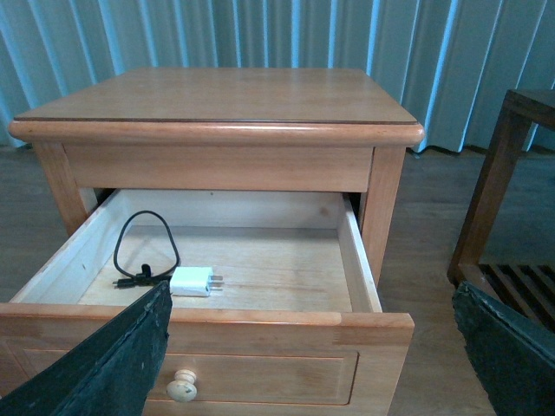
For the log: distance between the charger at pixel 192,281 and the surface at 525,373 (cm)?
Around 37.6 centimetres.
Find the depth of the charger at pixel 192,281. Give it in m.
Looks like 0.413 metres.
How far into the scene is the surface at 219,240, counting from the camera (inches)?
20.3 inches or so.
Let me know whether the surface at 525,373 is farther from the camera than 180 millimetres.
Nope.
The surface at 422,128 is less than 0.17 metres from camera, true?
Nope.
